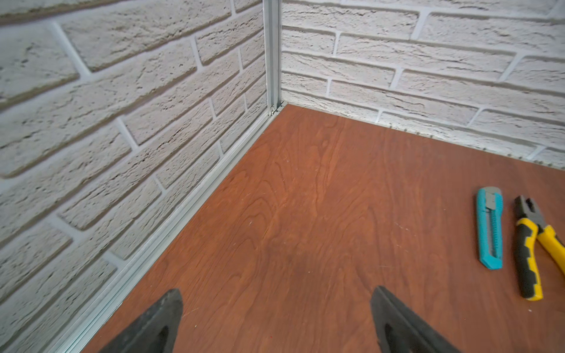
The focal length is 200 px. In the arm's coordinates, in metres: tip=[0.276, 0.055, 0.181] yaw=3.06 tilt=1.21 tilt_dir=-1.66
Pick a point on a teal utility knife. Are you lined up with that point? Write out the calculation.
Teal utility knife: at (489, 195)
Spot straight below the gripper: (277, 342)
Offset right in the image ≈ 0.361 m
Offset up in the image ≈ 0.184 m
Image right, in the arm's axes = (cos(yaw), sin(yaw)) = (cos(3.06), sin(3.06)) = (-0.997, 0.082)
Image up, in the arm's axes = (-sin(yaw), cos(yaw)) = (-0.082, -0.997)
Move = offset right × image right + offset up × image up = 0.361 × (-0.997, 0.082) + 0.184 × (-0.082, -0.997) = (-0.375, -0.154) m
Goal = tip + move = (0.276, 0.055) + (-0.375, -0.154) = (-0.099, -0.099) m
Distance to move = √((-0.375)² + (-0.154)²) = 0.405 m
Lined up (within 0.02 m)? 0.405 ≥ 0.02, so no
